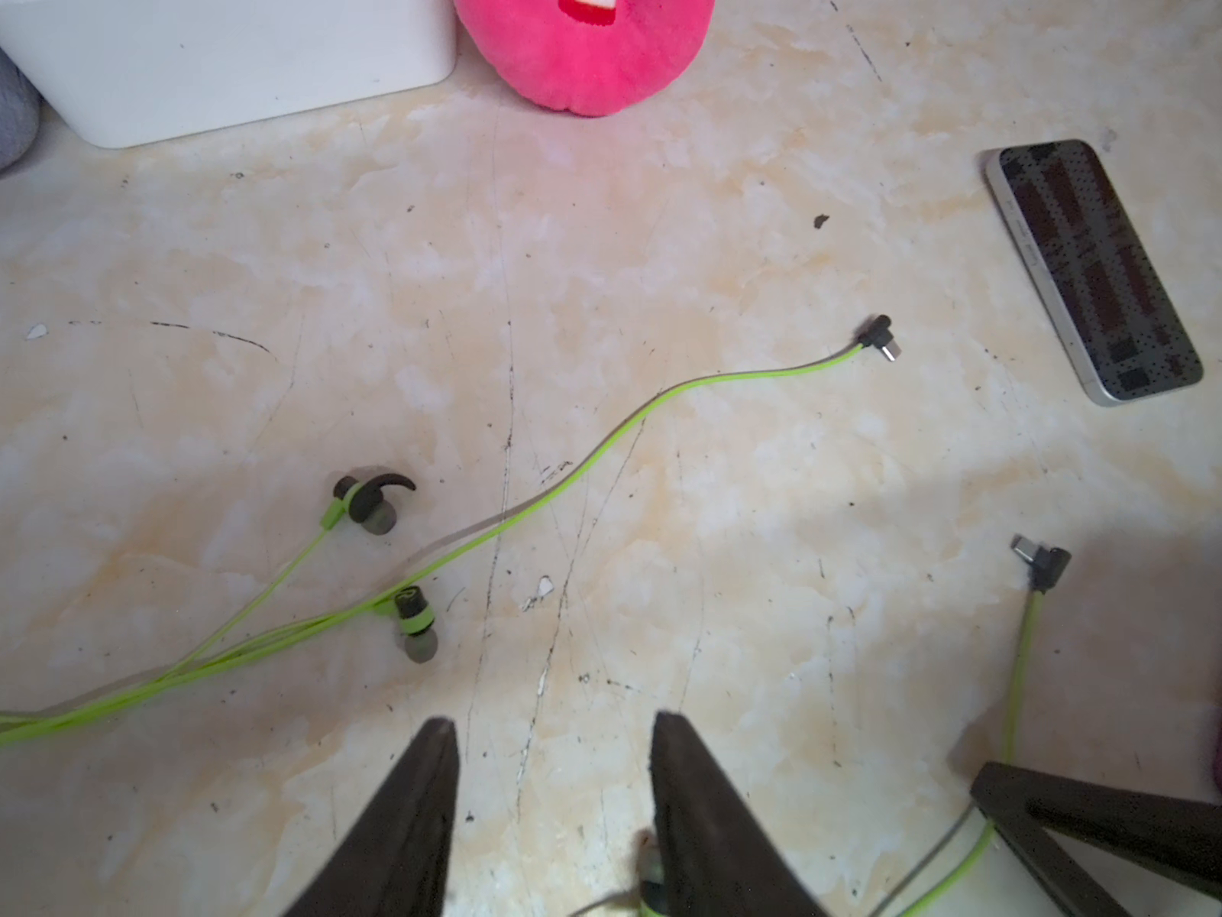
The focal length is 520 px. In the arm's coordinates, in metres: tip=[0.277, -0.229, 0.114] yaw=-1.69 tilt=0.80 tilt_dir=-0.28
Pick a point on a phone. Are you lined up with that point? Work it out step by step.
Phone: pixel (1126, 341)
Where the gripper would land if lowered vertically: (508, 689)
Offset right in the image ≈ 0.326 m
Offset up in the image ≈ 0.155 m
Image right, in the arm's axes = (cos(yaw), sin(yaw)) = (cos(-1.69), sin(-1.69)) = (-0.119, -0.993)
Image up, in the arm's axes = (-sin(yaw), cos(yaw)) = (0.993, -0.119)
Move = offset right × image right + offset up × image up = 0.326 × (-0.119, -0.993) + 0.155 × (0.993, -0.119) = (0.115, -0.342) m
Goal = tip + move = (0.277, -0.229) + (0.115, -0.342) = (0.392, -0.571) m
Distance to move = √(0.115² + (-0.342)²) = 0.361 m
Lined up (within 0.02 m)? 0.361 ≥ 0.02, so no
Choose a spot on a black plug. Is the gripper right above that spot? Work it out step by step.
Black plug: pixel (877, 335)
Where the gripper would land if lowered vertically: (508, 689)
Offset right in the image ≈ 0.179 m
Offset up in the image ≈ 0.148 m
Image right, in the arm's axes = (cos(yaw), sin(yaw)) = (cos(-1.69), sin(-1.69)) = (-0.119, -0.993)
Image up, in the arm's axes = (-sin(yaw), cos(yaw)) = (0.993, -0.119)
Move = offset right × image right + offset up × image up = 0.179 × (-0.119, -0.993) + 0.148 × (0.993, -0.119) = (0.126, -0.195) m
Goal = tip + move = (0.277, -0.229) + (0.126, -0.195) = (0.403, -0.424) m
Distance to move = √(0.126² + (-0.195)²) = 0.232 m
Lined up (within 0.02 m)? 0.232 ≥ 0.02, so no
